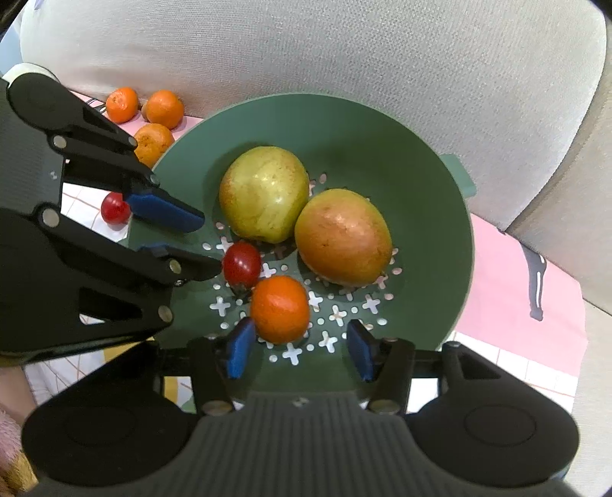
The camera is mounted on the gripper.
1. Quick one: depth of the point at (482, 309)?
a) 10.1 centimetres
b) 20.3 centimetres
b)
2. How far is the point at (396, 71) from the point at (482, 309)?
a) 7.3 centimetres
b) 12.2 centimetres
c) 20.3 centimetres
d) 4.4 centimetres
c)
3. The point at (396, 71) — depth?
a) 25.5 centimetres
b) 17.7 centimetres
b)
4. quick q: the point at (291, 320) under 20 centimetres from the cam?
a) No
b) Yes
b)
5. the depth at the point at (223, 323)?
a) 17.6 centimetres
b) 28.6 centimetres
a)
